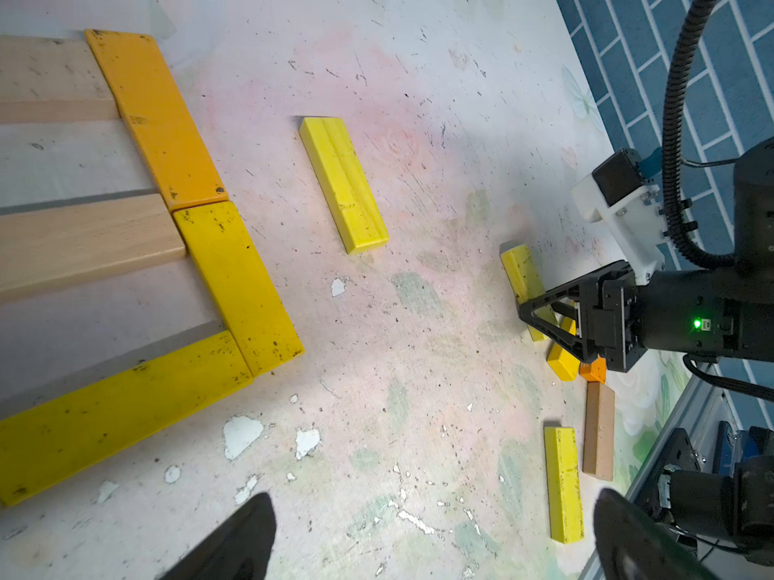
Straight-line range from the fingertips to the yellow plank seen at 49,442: 16 cm.
